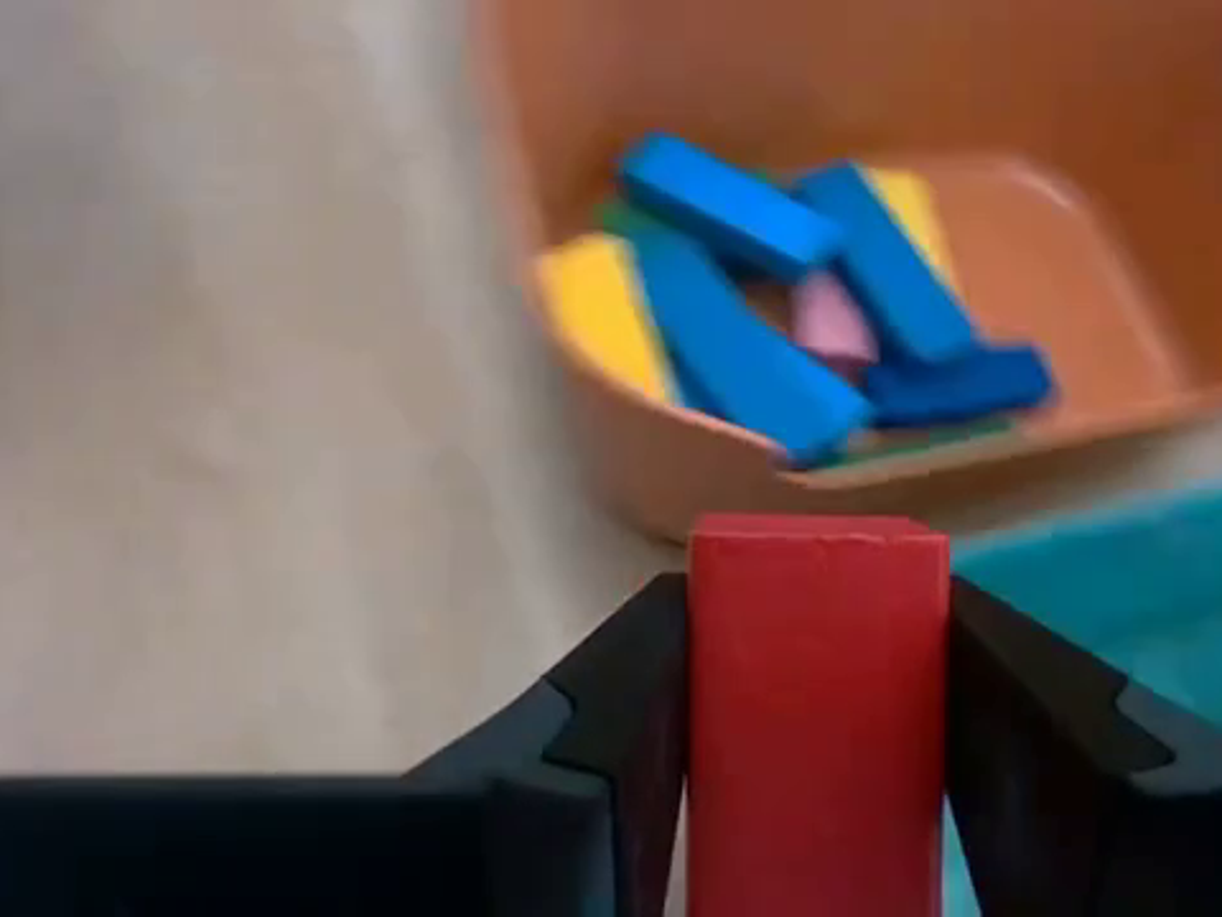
### Jaw opening for the blue block at x=734, y=212? I need it in metres.
Maybe 0.029 m.

### Looking at this picture, how long is the blue block at x=734, y=212? I need it in metres.
Best guess, 0.079 m.

### What's the depth to the orange bin? I need it in metres.
Somewhere near 0.318 m.

### Tell me how far it is between the orange bin at x=1210, y=276 and the red block at x=818, y=587. I need it in metres.
Estimated: 0.300 m.

